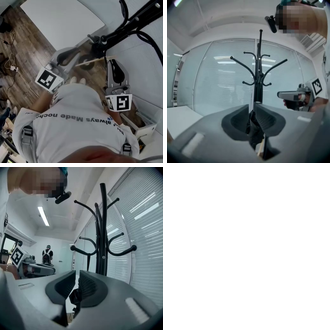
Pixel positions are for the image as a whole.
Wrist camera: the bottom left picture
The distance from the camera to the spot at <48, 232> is 371.4 centimeters.
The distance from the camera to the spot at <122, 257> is 50.8 centimeters.
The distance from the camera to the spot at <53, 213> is 253.3 centimeters.
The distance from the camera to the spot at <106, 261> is 24.2 centimeters.
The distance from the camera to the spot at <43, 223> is 322.1 centimeters.
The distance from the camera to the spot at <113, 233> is 66.8 centimeters.
